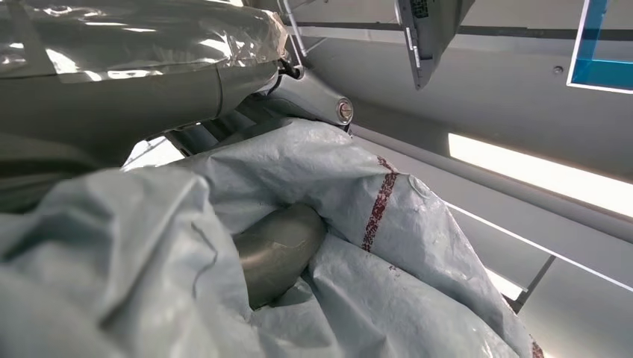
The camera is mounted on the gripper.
(1) From where the camera sits, does the point at 558,337 lie nearer than the point at 516,219?
Solution: yes
(2) depth from camera for the point at 556,227
Round it.
Solution: approximately 2.4m
(3) What's the z-distance of the point at 516,231 from the camera? Round it.
Solution: approximately 2.5m
(4) Need the farther of the point at 564,329 and the point at 554,217 from the camera.
Solution: the point at 554,217
(5) If I drew a straight line from the point at 564,329 to the point at 516,231, how long would it be? Round it.
Solution: approximately 0.7m
